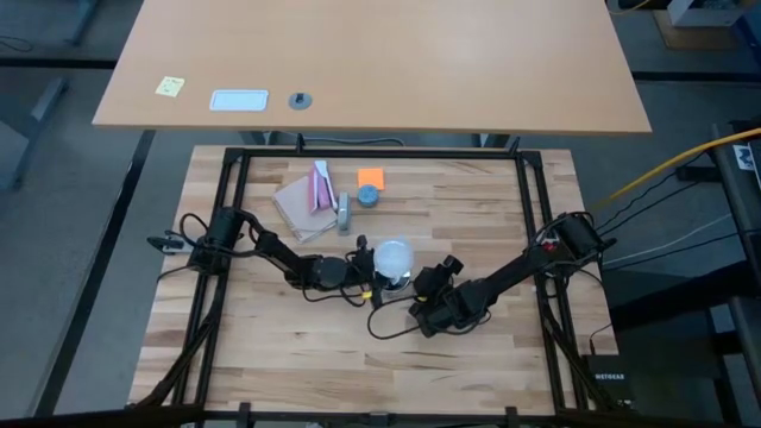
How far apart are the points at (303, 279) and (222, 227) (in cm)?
24.7
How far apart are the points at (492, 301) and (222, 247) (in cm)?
55.3
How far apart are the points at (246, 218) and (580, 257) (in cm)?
63.3
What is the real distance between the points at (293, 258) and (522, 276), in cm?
47.7
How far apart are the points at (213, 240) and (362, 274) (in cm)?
32.8
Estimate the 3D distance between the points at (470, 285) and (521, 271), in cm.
12.6
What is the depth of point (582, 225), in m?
0.680
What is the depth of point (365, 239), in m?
0.955
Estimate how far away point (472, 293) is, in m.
0.799
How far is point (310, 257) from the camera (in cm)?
91.2
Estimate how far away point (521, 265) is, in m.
0.709
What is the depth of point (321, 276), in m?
0.829
